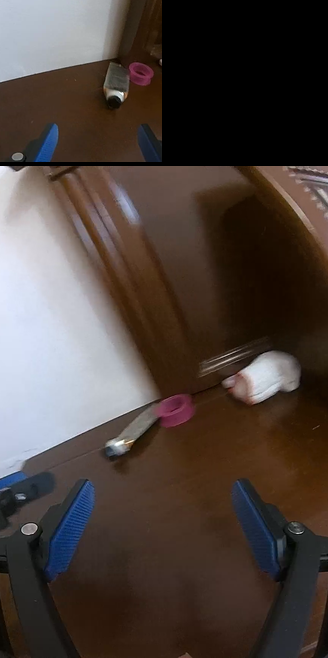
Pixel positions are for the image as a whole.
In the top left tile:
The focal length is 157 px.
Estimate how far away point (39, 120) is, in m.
0.185
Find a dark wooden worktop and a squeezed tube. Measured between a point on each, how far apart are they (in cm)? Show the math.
Dark wooden worktop: at (57, 104), depth ≈ 20.8 cm
Squeezed tube: at (115, 84), depth ≈ 23.4 cm
Difference in the image plane ≈ 8.7 cm
Depth difference = 23.4 - 20.8 = 2.6 cm
Distance = √(difference in the image plane² + depth difference²) = √(8.7² + 2.6²) = 9.1 cm
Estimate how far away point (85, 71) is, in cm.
26.7
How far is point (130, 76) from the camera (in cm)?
26.3
